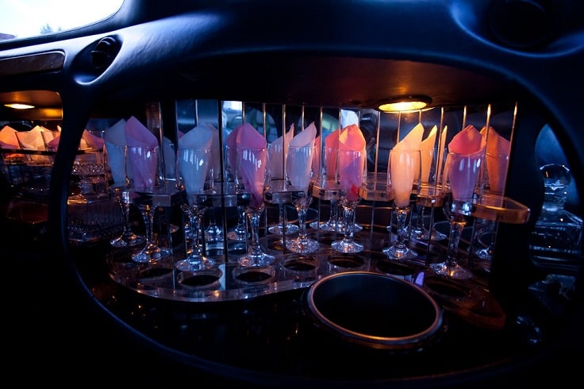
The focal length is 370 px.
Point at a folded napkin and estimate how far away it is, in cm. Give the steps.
Pixel: (405, 165)
Endpoints: (397, 205), (416, 124)
Span in pixels = sqrt((416 - 397)^2 + (205 - 124)^2) = 83 px
Physical span ≈ 12.8 cm
Depth = focal length * physical span / span in pixels = 370 * 12.8 / 83 = 57.1 cm
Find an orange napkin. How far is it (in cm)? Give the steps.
Pixel: (350, 163)
Endpoints: (351, 125), (351, 200)
Span in pixels = 200 - 125 = 75 px
Physical span ≈ 12.4 cm
Depth = focal length * physical span / span in pixels = 370 * 12.4 / 75 = 61.2 cm
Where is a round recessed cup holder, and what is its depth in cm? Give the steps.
Pixel: (374, 310)
Endpoints: (306, 294), (443, 325)
Span in pixels = sqrt((443 - 306)^2 + (325 - 294)^2) = 140 px
Physical span ≈ 16.4 cm
Depth = focal length * physical span / span in pixels = 370 * 16.4 / 140 = 43.3 cm
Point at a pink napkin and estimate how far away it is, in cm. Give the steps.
Pixel: (252, 162)
Endpoints: (247, 123), (258, 208)
Span in pixels = sqrt((258 - 247)^2 + (208 - 123)^2) = 86 px
Physical span ≈ 12.5 cm
Depth = focal length * physical span / span in pixels = 370 * 12.5 / 86 = 53.8 cm
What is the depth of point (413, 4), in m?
0.311
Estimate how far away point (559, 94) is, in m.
0.307
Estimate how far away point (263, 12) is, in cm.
31.9
